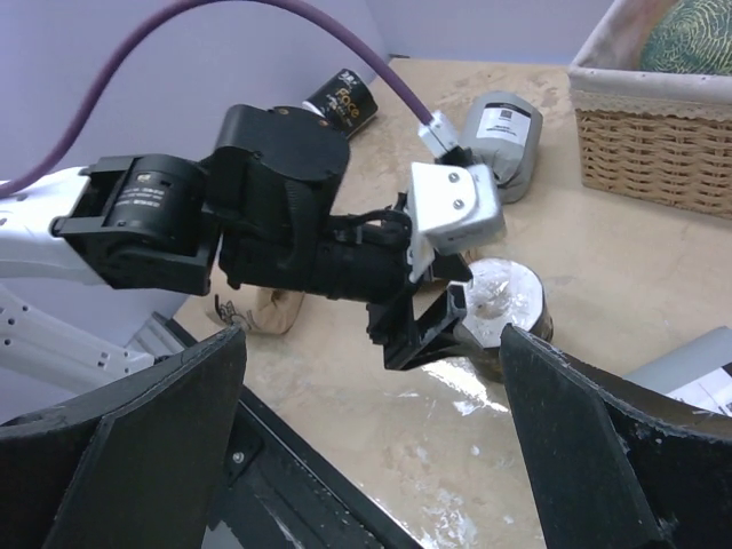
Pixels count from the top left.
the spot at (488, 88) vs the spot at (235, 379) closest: the spot at (235, 379)
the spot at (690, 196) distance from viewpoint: 49.2 centimeters
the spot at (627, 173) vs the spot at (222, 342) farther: the spot at (627, 173)
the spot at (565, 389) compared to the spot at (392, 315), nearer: the spot at (565, 389)
